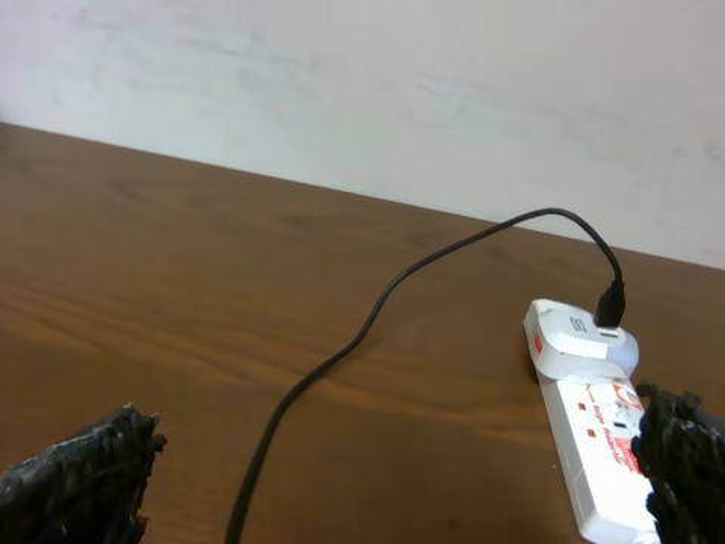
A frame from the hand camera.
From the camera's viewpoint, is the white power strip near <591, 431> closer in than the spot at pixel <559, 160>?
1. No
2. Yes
2. Yes
